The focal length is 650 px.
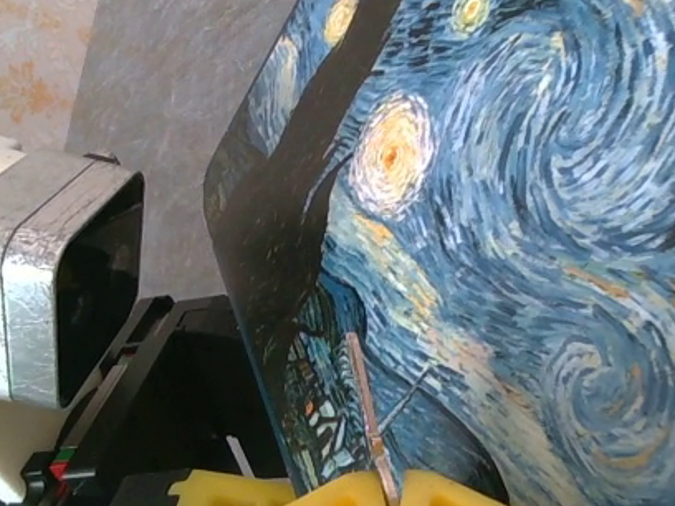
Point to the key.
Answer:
(371, 417)

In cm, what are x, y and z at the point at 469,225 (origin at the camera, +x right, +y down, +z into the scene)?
(2.1, -0.4, 10.3)

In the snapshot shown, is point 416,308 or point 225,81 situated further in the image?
point 225,81

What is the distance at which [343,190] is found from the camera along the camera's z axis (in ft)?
0.427

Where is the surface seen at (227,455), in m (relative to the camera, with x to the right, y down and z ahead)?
(-0.034, 0.064, 0.206)

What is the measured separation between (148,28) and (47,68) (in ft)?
0.726

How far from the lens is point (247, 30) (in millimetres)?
351

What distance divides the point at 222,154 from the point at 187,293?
0.630 feet

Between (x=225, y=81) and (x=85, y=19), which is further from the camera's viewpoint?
(x=85, y=19)

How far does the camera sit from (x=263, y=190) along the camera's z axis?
6.20 inches

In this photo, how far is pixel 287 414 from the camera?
0.137 meters

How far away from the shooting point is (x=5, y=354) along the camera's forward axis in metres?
0.133

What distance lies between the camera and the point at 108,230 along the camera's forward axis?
13.9 cm

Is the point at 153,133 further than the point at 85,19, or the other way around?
the point at 85,19

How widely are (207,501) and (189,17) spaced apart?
1.167ft

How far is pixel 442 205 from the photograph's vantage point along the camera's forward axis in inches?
4.25

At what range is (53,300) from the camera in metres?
0.125

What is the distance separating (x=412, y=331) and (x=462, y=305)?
0.012m
